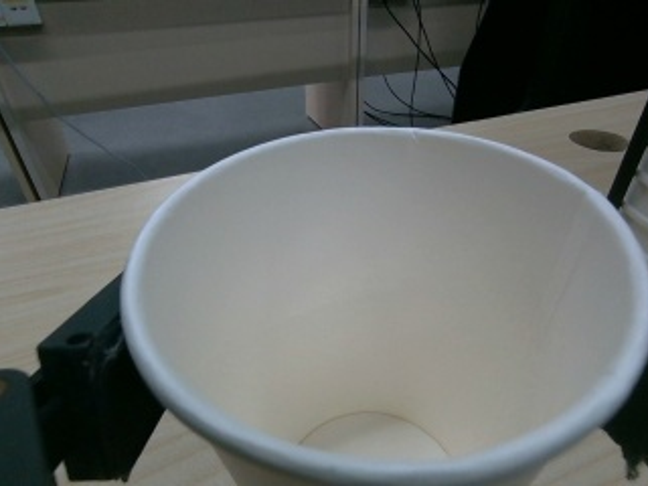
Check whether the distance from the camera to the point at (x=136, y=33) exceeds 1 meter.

Yep.

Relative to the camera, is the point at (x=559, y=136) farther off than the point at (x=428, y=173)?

Yep.

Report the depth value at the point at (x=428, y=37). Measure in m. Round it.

1.6

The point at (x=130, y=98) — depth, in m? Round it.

1.5

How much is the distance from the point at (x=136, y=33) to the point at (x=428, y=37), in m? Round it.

1.0

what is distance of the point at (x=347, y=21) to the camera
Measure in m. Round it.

1.5

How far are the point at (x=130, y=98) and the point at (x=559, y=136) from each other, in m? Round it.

1.5

